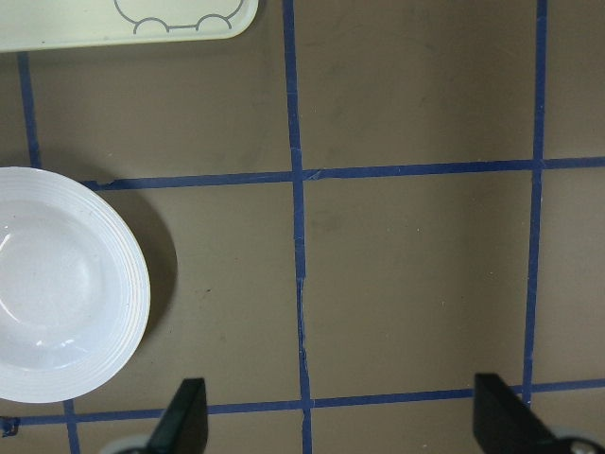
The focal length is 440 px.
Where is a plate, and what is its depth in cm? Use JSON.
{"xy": [74, 278], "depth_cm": 42.6}
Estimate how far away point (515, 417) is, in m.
0.117
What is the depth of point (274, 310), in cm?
44.6
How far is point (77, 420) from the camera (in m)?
0.458
